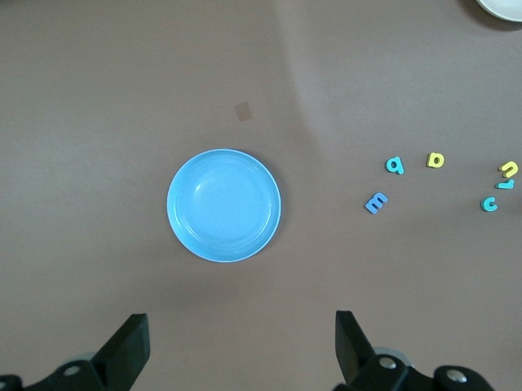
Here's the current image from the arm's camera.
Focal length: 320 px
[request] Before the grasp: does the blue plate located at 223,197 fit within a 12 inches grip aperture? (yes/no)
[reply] Yes
